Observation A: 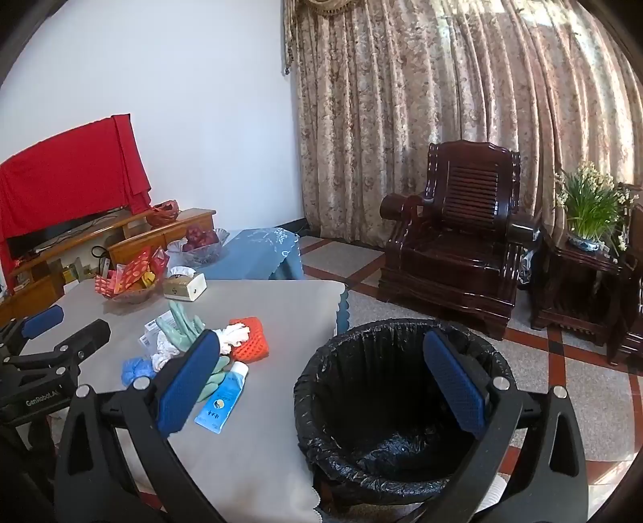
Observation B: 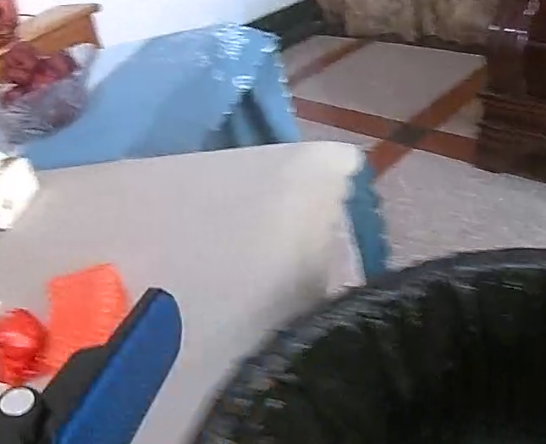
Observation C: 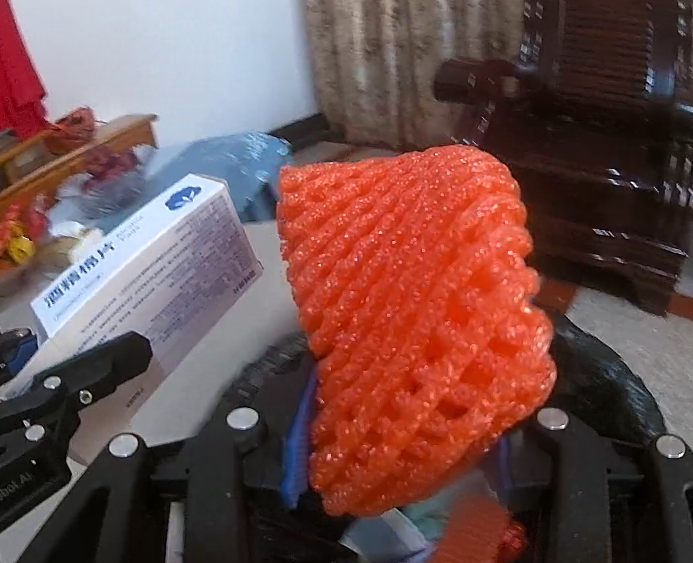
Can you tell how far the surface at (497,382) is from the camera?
3.0 in
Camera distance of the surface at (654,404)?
8.5 in
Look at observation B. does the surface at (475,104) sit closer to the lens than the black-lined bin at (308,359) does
nope
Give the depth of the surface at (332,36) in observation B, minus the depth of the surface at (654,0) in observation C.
61.2 in
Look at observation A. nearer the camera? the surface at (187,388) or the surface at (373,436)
the surface at (187,388)
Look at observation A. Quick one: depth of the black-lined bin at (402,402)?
17.9 in
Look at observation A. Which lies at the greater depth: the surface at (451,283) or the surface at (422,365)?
the surface at (451,283)
